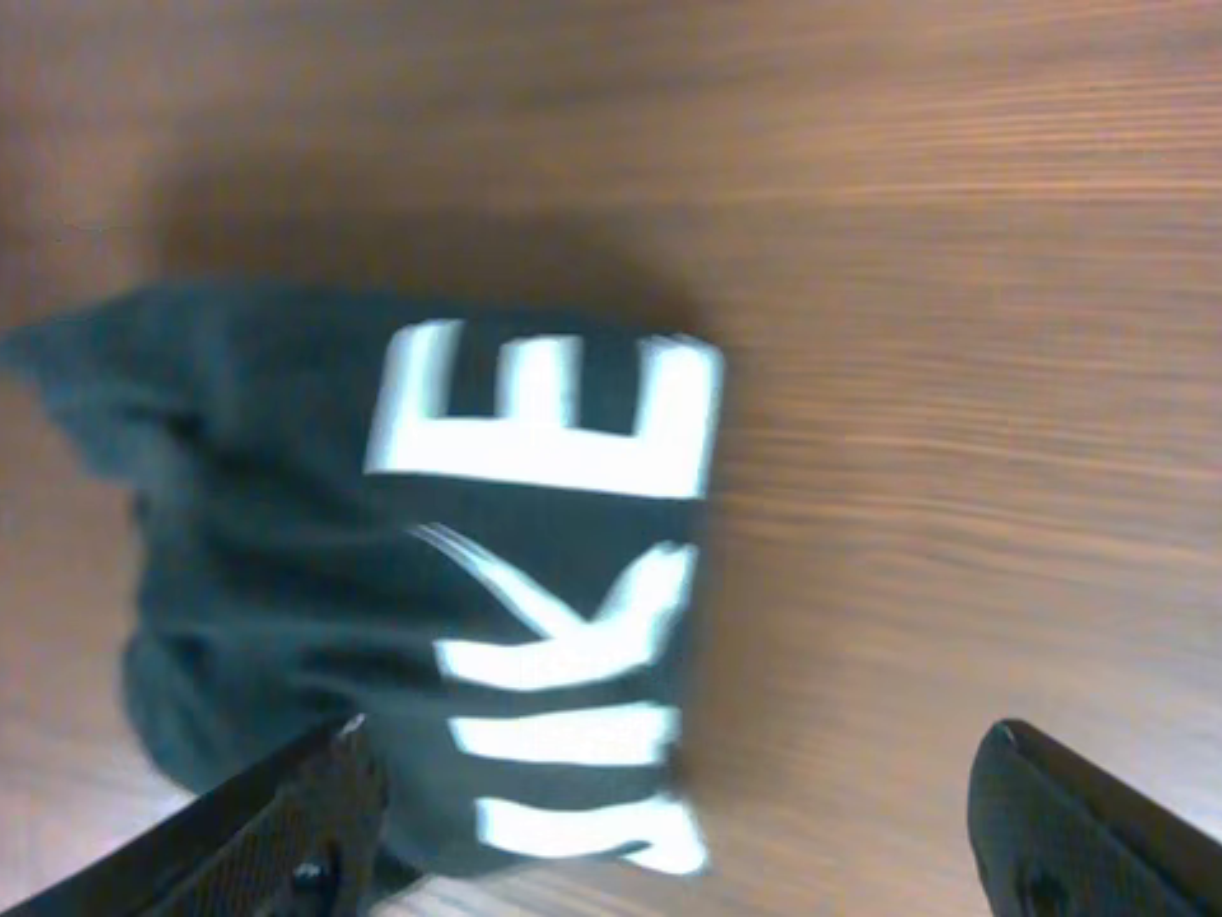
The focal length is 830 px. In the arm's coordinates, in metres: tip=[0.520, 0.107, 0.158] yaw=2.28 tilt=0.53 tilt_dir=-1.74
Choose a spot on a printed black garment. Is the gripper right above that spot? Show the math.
Printed black garment: at (413, 467)
Where the gripper would land: (867, 558)
Gap right in the image ≈ -0.104 m
Gap up in the image ≈ 0.028 m
Image right, in the arm's axes = (cos(yaw), sin(yaw)) = (cos(2.28), sin(2.28)) = (-0.651, 0.759)
Image up, in the arm's axes = (-sin(yaw), cos(yaw)) = (-0.759, -0.651)
Move = gap right * image right + gap up * image up = -0.104 * (-0.651, 0.759) + 0.028 * (-0.759, -0.651) = (0.046, -0.097) m
New position = tip + move = (0.520, 0.107) + (0.046, -0.097) = (0.566, 0.010) m
Length of the move = sqrt(0.046^2 + (-0.097)^2) = 0.107 m
Lined up (within 0.02 m)? 0.107 >= 0.02, so no
